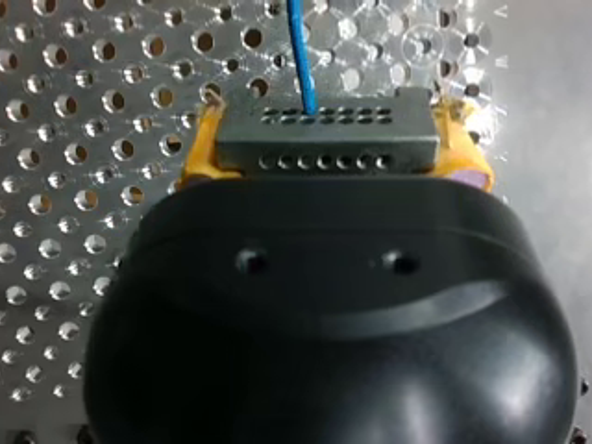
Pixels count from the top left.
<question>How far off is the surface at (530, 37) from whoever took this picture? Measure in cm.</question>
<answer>23.3</answer>
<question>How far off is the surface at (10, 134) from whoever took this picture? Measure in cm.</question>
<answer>23.7</answer>
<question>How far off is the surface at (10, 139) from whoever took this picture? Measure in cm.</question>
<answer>23.8</answer>
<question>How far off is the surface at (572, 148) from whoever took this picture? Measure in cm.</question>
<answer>24.6</answer>
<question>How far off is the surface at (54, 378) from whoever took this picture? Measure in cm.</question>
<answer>26.7</answer>
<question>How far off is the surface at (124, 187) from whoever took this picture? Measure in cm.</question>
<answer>24.4</answer>
